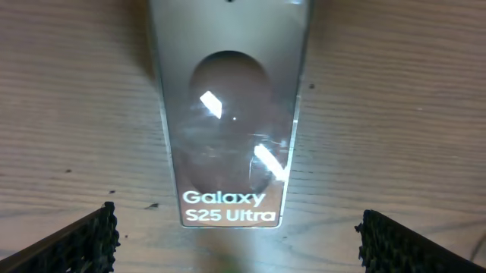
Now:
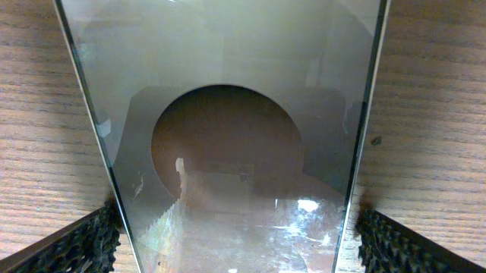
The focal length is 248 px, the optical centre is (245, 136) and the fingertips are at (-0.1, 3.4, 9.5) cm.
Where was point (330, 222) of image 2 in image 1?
[285, 131]
